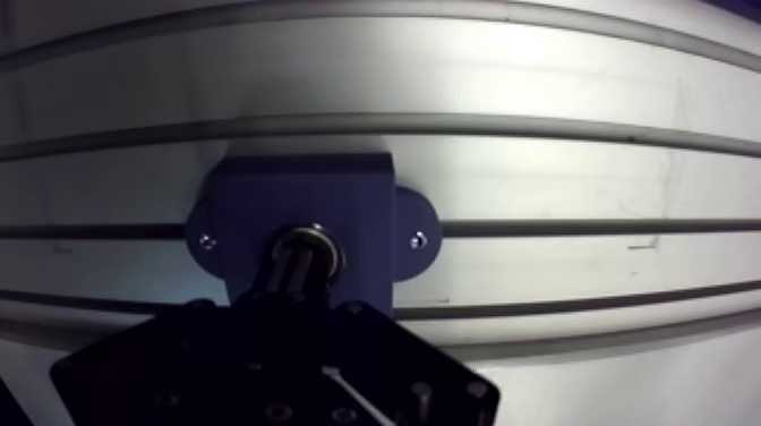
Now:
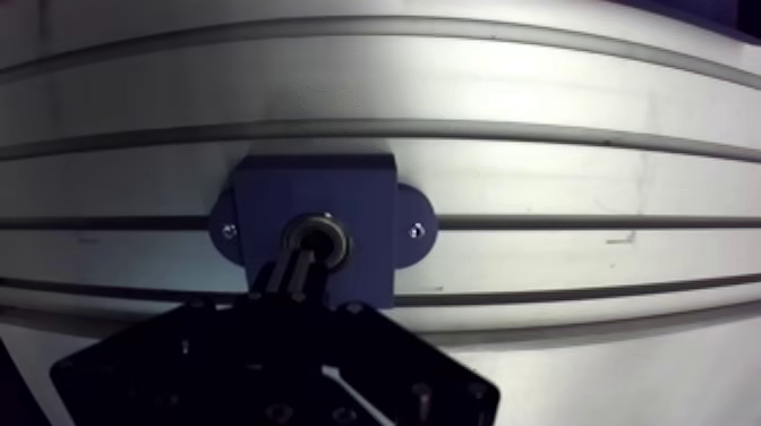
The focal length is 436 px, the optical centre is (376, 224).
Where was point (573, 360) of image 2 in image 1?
[587, 373]
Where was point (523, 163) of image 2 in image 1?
[540, 163]
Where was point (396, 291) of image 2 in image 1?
[396, 305]
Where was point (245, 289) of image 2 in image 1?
[226, 302]
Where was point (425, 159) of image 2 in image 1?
[428, 158]
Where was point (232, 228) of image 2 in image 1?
[211, 238]
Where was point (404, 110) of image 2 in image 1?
[405, 103]
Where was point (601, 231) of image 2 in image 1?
[623, 236]
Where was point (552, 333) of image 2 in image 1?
[565, 345]
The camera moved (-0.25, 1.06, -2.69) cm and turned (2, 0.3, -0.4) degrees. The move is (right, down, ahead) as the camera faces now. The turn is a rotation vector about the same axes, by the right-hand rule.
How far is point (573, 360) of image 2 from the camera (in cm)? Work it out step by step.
In image 1: (587, 373)
Lens distortion: too large to triangulate
Estimated depth ~ 26.2 cm
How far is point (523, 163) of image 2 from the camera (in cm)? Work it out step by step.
In image 1: (540, 163)
Lens distortion: too large to triangulate
Estimated depth ~ 21.4 cm
